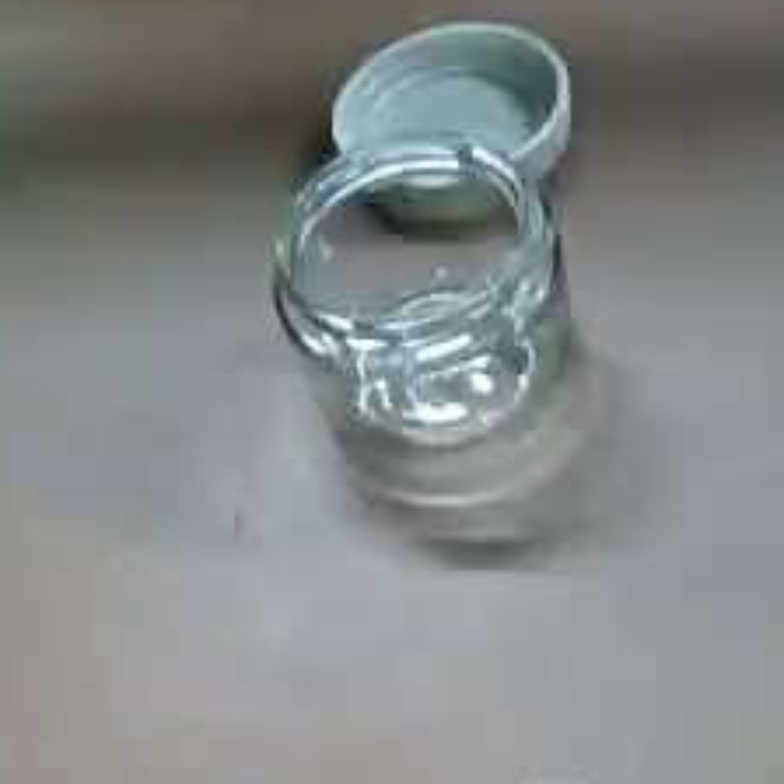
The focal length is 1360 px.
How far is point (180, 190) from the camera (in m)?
0.529
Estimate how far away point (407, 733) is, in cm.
35.8
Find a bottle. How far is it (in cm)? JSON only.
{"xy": [425, 323], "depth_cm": 39.3}
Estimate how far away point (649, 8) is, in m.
0.512
